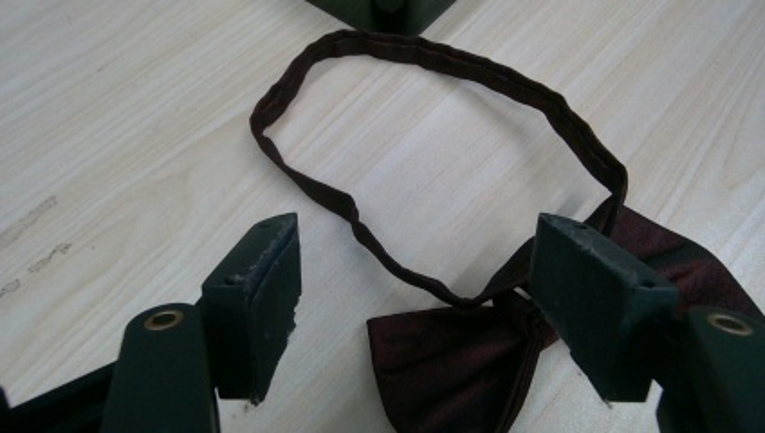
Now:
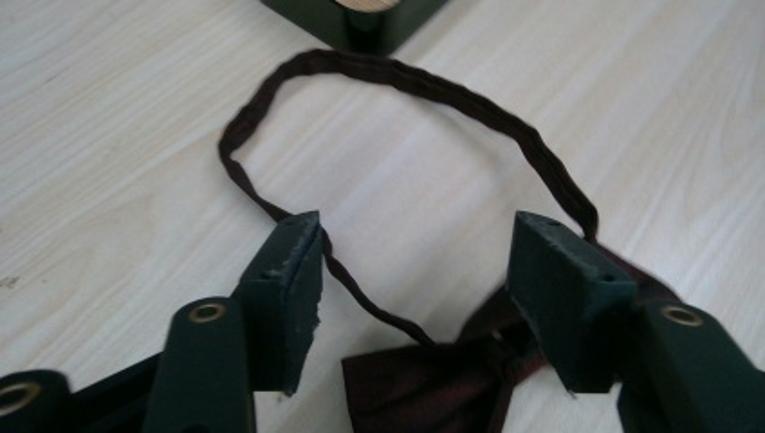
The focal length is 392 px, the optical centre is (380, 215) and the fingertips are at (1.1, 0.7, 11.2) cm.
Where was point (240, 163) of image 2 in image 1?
[271, 139]
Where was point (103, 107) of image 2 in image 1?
[147, 92]
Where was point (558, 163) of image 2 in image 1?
[587, 128]
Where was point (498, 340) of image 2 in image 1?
[522, 295]
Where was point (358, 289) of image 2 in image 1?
[385, 254]
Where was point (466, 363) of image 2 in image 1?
[491, 322]
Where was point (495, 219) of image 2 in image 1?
[521, 188]
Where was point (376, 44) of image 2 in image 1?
[401, 23]
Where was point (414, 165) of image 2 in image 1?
[439, 138]
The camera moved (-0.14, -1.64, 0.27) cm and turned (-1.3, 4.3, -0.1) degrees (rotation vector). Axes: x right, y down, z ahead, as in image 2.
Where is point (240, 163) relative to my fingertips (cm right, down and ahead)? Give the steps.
Match in image 1: (271, 139)
Lens distortion: small
Without the rotation = (271, 139) rotated by (1.3, -4.3, 0.1) degrees = (238, 128)
Parallax in y = 128 - 163 = -35 px
Pixels from centre = 128 - 215 = -87 px
Depth = (focal length × move down - pixels from centre × move ahead) / parallax = (392 × (-1.64) - (-87) × 0.27) / (-35) = (-642.88 - (-23.49)) / (-35) = -619.39 / (-35) = 17.7 cm
Right of the camera = (x - centre x) × depth / focal length = (240 - 380) × 17.7 / 392 = -6.3 cm
Down from the camera = (y - centre y) × depth / focal length = (163 - 215) × 17.7 / 392 = -2.3 cm
From the fingertips = (right, down, depth) - fingertips = (-6.3, -2.3, 17.7) - (1.1, 0.7, 11.2) = (-7.4, -3.0, 6.5) cm
Between the fingers? no
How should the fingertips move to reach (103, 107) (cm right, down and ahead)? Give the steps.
Match in image 1: (147, 92)
Lens distortion: small
Without the rotation = (147, 92) rotated by (1.3, -4.3, 0.1) degrees = (103, 75)
Parallax in y = 75 - 107 = -32 px
Pixels from centre = 75 - 215 = -140 px
Depth = (focal length × move down - pixels from centre × move ahead) / parallax = (392 × (-1.64) - (-140) × 0.27) / (-32) = (-642.88 - (-37.8)) / (-32) = -605.08 / (-32) = 18.9 cm
Right of the camera ≈ -13.5 cm
Down from the camera ≈ -5.3 cm
From the fingertips = (right, down, depth) - fingertips = (-13.5, -5.3, 18.9) - (1.1, 0.7, 11.2) = (-14.6, -6.0, 7.7) cm
Between the fingers? no
